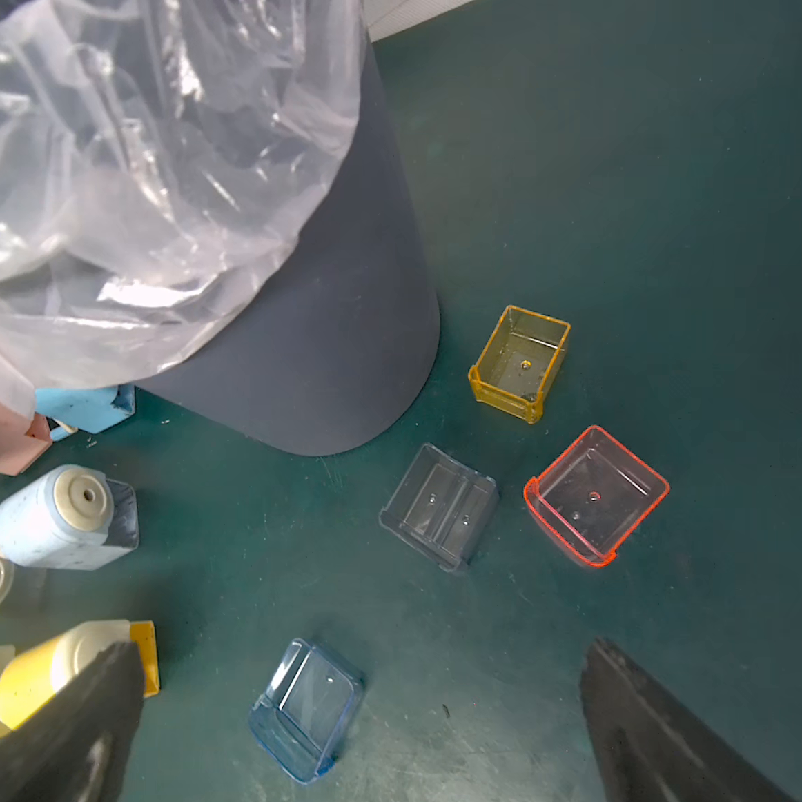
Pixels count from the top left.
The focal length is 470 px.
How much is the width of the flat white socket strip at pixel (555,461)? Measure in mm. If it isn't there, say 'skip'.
skip
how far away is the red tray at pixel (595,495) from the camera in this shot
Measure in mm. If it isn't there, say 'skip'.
284 mm
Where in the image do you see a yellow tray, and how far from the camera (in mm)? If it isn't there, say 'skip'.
(520,362), 320 mm
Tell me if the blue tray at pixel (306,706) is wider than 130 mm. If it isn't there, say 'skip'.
no
